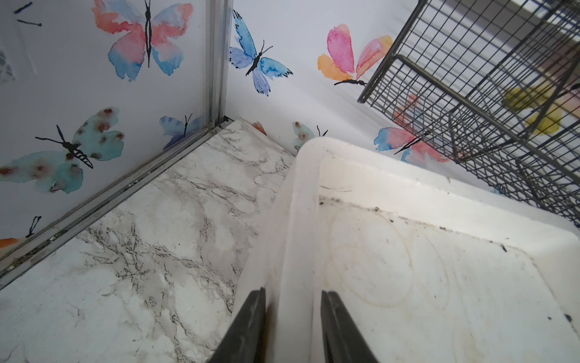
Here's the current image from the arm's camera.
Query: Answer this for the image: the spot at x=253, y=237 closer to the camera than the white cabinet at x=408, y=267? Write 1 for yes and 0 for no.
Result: 0
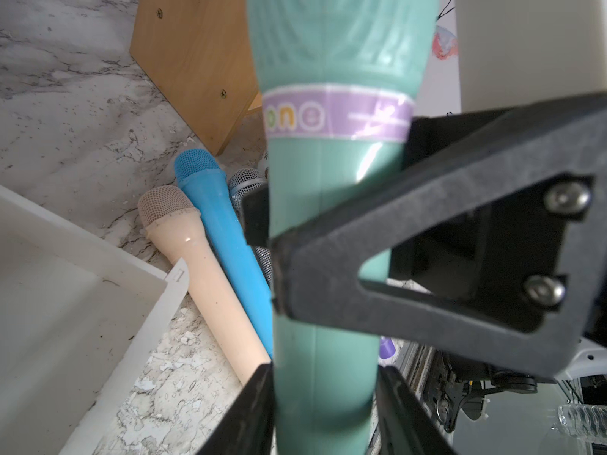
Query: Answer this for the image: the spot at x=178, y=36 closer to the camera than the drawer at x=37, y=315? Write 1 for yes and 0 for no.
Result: 0
